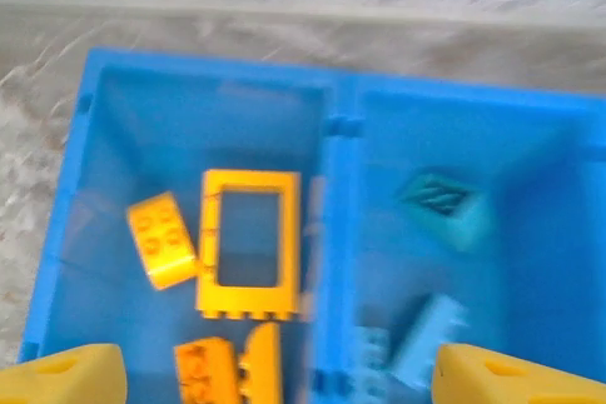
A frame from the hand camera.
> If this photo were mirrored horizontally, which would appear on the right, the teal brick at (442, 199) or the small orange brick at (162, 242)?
The small orange brick.
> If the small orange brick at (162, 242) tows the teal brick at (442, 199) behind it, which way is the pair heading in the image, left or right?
Left.
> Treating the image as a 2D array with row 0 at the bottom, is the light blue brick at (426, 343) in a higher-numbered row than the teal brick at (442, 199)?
No.
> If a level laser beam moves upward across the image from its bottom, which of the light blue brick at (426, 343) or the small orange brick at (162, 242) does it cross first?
The light blue brick.
